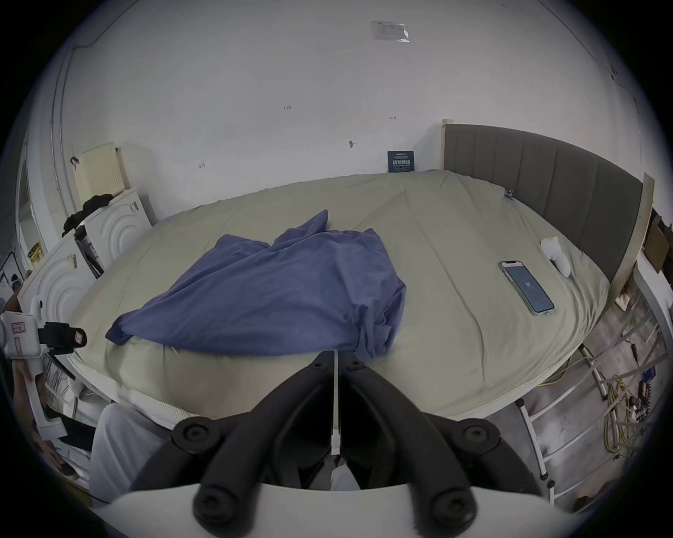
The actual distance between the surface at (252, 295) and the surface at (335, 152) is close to 1064 millimeters.
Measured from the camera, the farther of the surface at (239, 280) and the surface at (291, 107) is the surface at (291, 107).
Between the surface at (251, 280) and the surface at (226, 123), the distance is 1178 millimeters.
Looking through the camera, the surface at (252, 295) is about 294 millimeters away.
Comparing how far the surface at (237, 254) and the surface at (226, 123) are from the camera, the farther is the surface at (226, 123).
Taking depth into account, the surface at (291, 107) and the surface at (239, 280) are 1089 millimeters apart.
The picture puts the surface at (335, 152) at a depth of 1053 millimeters.
